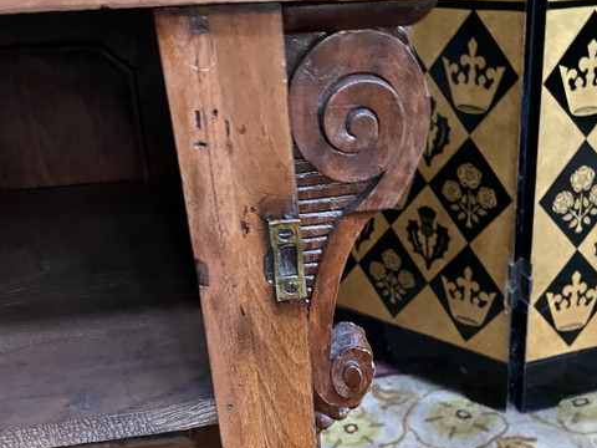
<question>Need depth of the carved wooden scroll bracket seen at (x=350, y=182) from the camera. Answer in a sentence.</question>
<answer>As far as I can tell, the carved wooden scroll bracket seen at (x=350, y=182) is 26 in from the camera.</answer>
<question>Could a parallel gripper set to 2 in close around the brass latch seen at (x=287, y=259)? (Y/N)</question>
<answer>Y</answer>
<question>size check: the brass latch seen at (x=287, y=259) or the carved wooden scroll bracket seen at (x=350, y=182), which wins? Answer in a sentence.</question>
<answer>In the comparison of the brass latch seen at (x=287, y=259) and the carved wooden scroll bracket seen at (x=350, y=182), the larger is the carved wooden scroll bracket.</answer>
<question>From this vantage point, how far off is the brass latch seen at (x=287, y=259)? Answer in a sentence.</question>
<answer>In this image, the depth of the brass latch seen at (x=287, y=259) is roughly 26 in.</answer>
